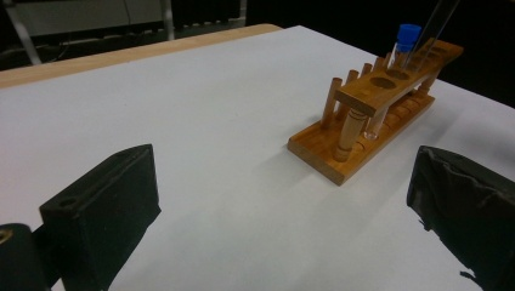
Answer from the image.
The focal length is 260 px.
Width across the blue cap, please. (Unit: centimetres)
1.6 cm

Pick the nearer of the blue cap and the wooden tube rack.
The blue cap

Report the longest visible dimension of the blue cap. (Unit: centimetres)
2.2 cm

